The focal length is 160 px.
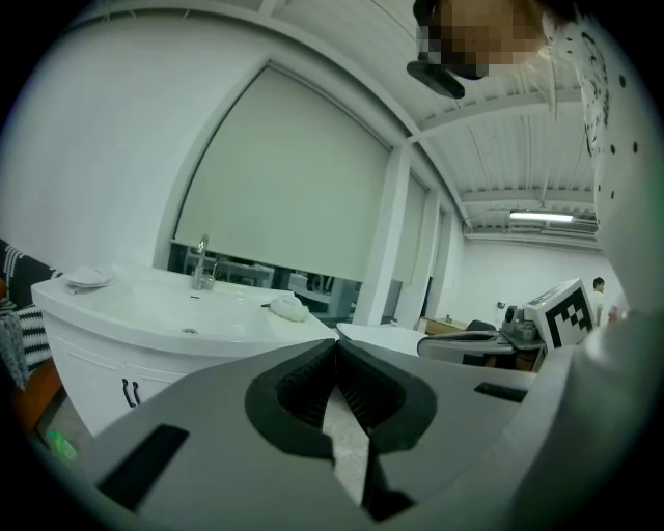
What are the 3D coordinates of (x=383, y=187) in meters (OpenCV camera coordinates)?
(0.550, -0.826, 1.587)

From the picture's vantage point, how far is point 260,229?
3.157 feet

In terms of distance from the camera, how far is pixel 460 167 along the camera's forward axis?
1.802 metres

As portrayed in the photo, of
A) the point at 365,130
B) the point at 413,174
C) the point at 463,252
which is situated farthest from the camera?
the point at 463,252

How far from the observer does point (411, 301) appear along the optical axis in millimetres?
2131

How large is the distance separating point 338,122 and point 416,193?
1495 mm

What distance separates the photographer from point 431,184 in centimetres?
206.9

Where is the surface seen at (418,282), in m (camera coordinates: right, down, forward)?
(1.244, 0.302, 2.112)

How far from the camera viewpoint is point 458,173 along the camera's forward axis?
1946 millimetres

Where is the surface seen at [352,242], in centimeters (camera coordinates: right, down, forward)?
(17.2, -18.2, 141.7)

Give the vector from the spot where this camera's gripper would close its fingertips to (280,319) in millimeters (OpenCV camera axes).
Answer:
(-227, 188, 500)

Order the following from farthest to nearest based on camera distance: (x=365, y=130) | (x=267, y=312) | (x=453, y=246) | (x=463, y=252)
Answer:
(x=463, y=252) → (x=453, y=246) → (x=365, y=130) → (x=267, y=312)

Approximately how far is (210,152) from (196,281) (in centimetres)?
78.3

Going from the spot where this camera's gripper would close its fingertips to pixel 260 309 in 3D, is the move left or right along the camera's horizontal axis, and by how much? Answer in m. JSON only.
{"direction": "left", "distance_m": 0.340}

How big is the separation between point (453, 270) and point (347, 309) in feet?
8.704

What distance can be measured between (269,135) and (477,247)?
15.417ft

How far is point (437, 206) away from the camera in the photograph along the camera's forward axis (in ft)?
6.850

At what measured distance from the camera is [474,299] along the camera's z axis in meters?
2.974

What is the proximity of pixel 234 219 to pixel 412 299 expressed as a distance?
2323 mm

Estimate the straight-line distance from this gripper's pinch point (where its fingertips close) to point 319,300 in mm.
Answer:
1841

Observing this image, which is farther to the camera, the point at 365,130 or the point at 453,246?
the point at 453,246

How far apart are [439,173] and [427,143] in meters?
0.816

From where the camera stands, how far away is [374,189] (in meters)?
1.506

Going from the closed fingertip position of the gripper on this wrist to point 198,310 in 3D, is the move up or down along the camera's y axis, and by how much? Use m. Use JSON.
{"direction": "down", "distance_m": 0.146}

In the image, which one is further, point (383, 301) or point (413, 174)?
point (413, 174)

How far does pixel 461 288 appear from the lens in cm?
325.2

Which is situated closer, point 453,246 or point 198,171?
point 198,171
